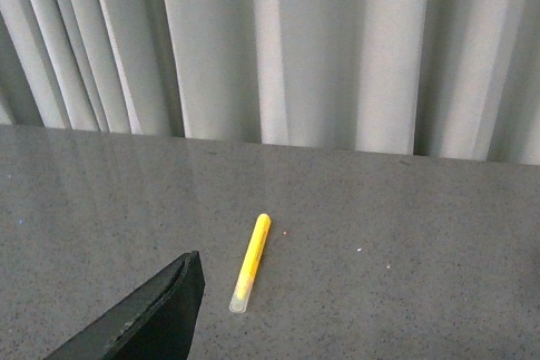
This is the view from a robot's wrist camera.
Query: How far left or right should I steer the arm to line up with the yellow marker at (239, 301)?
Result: left 9.9 centimeters
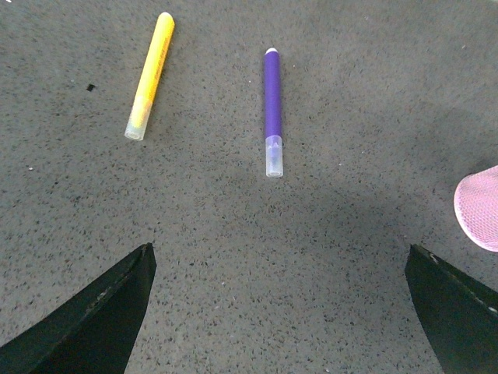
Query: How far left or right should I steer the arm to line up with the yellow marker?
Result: left 9.2 centimeters
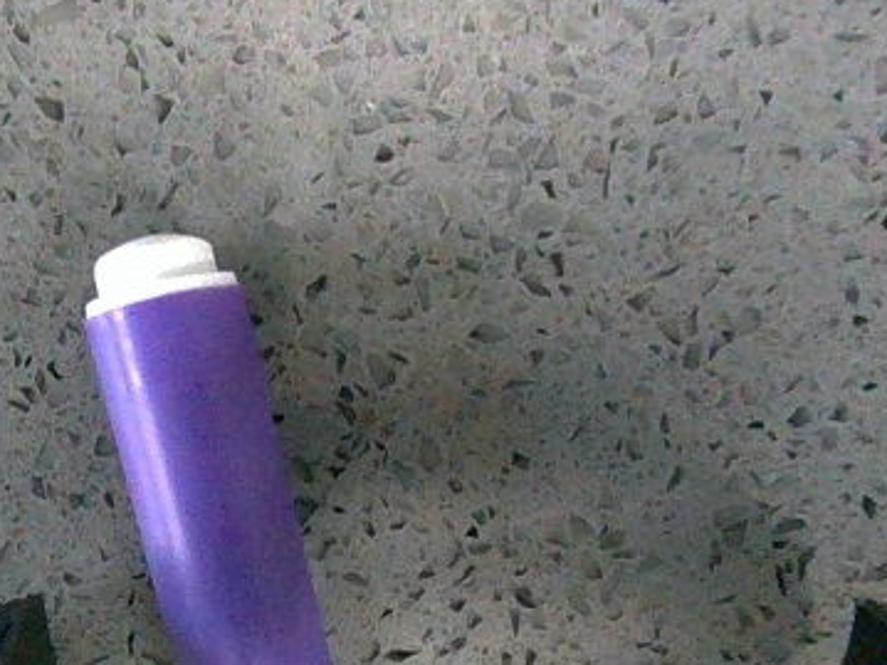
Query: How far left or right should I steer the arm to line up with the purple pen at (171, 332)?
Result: left 2.5 centimeters
